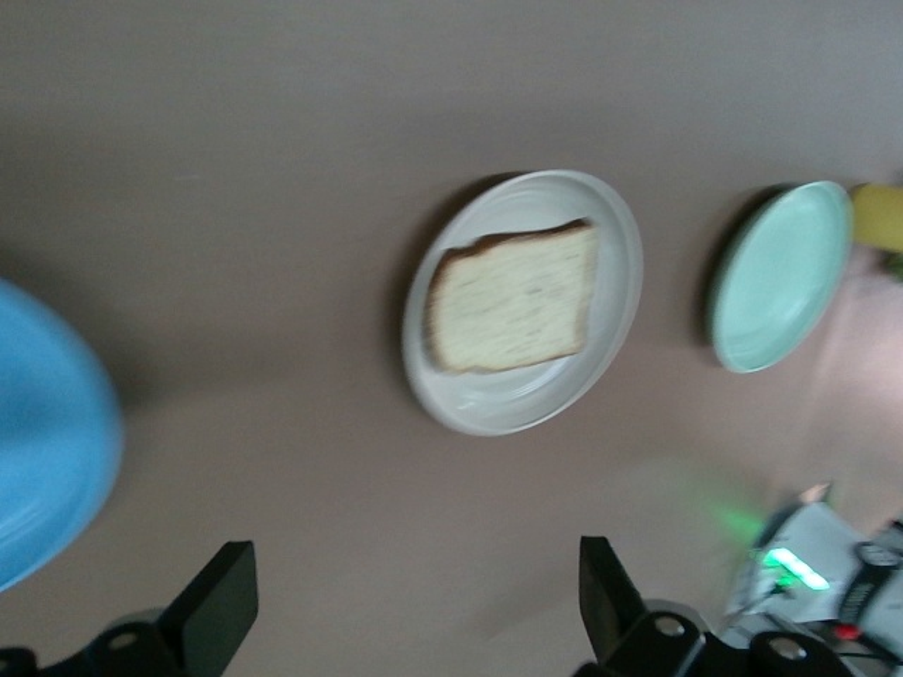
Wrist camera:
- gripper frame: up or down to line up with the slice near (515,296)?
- up
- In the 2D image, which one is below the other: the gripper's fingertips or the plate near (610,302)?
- the gripper's fingertips
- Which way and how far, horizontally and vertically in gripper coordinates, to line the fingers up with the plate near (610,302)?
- right by 13.4 cm, up by 7.2 cm
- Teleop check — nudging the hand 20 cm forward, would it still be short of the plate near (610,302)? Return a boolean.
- true
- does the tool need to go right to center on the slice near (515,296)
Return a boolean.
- true
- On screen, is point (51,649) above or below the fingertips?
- below
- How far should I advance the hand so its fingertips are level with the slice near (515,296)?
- 23.2 cm
